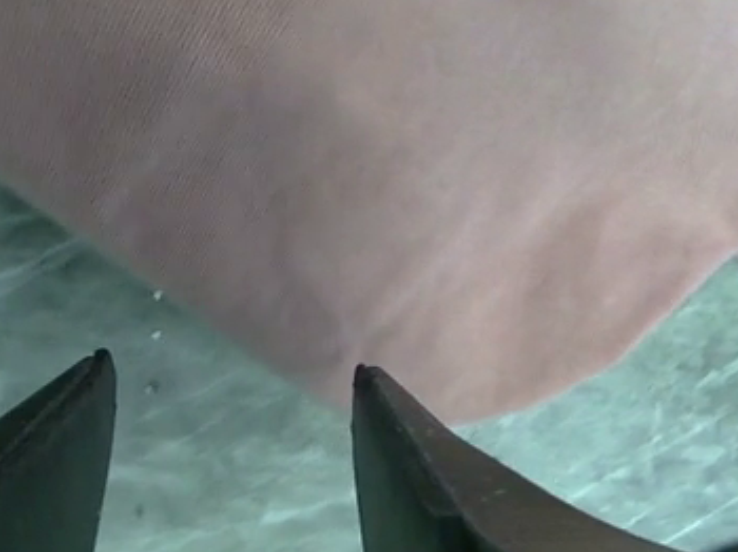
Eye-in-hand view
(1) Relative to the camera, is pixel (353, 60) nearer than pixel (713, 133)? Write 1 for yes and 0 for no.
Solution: 1
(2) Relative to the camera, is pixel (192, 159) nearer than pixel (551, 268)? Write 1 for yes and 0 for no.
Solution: 1
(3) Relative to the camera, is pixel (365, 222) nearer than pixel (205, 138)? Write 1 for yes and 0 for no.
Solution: 0
